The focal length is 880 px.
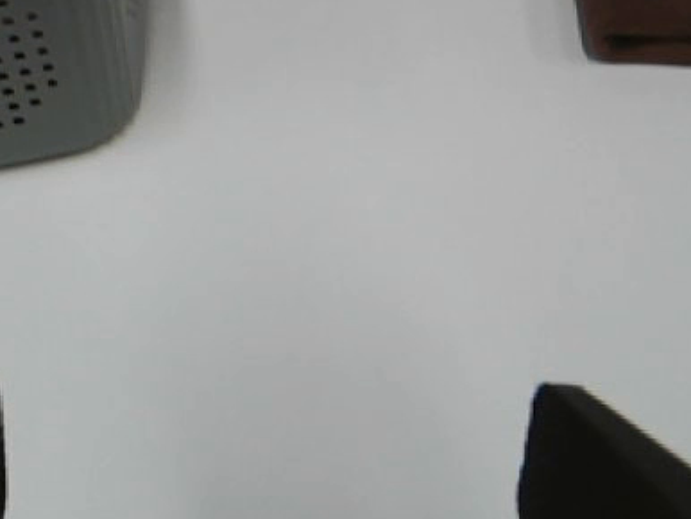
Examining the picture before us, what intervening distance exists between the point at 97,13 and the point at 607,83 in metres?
0.280

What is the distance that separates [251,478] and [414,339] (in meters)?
0.097

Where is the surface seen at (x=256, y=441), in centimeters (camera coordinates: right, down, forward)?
(-3.7, 7.6, 37.3)

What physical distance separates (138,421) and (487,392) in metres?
0.150

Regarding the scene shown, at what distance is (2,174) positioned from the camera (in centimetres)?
44.1

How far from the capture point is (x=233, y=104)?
477 millimetres

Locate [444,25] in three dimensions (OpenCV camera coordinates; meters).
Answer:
(0.058, -0.137, 0.519)

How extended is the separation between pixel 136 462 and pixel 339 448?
0.084 meters

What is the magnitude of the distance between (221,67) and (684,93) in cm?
25.5

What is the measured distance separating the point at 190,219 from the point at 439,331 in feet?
0.434

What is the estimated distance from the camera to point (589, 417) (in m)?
0.110

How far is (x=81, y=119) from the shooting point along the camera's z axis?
1.406 ft

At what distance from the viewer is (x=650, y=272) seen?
0.433m

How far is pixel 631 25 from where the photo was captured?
1.710 feet

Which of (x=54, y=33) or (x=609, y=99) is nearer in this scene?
(x=54, y=33)

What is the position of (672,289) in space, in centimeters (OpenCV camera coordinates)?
(15.0, 1.3, 42.8)

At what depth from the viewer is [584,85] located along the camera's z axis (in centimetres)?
49.8

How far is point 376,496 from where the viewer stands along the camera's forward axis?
365 millimetres

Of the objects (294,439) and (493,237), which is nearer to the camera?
(294,439)

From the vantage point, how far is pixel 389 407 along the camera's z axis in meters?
0.386

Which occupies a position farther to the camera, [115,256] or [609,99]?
[609,99]
